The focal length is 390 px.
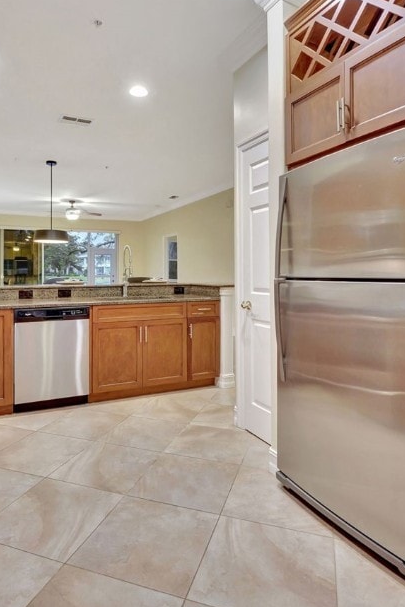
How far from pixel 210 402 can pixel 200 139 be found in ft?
9.73

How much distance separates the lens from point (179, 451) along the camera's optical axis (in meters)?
2.60

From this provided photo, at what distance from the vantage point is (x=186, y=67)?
293 cm

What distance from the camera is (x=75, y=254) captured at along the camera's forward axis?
32.2 ft

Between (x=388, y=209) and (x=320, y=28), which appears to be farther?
(x=320, y=28)

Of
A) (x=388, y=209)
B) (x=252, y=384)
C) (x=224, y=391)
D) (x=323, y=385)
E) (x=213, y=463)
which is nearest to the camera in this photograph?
(x=388, y=209)

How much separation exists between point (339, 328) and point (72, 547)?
1.46 meters

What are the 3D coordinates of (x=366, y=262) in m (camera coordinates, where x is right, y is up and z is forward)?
(0.66, 0.17, 1.60)

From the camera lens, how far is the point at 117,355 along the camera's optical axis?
11.9 ft

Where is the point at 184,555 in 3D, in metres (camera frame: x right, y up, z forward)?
(-0.08, -1.02, 1.64)

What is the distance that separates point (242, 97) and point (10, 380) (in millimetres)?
2891

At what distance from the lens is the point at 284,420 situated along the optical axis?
2.10 meters

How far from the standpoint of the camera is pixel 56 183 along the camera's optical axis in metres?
6.51

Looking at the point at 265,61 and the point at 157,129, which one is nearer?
the point at 265,61

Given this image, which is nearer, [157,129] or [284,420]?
[284,420]

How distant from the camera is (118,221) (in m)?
9.90

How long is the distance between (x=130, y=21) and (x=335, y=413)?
256cm

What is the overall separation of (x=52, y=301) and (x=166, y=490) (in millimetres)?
2203

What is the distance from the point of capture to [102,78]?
10.0 ft

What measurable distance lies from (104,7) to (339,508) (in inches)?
116

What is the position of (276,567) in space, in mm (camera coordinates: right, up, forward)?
(283, -1015, 1587)

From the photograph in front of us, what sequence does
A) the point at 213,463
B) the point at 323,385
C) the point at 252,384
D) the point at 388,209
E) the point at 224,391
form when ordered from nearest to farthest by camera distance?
the point at 388,209 → the point at 323,385 → the point at 213,463 → the point at 252,384 → the point at 224,391

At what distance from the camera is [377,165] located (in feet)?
5.04
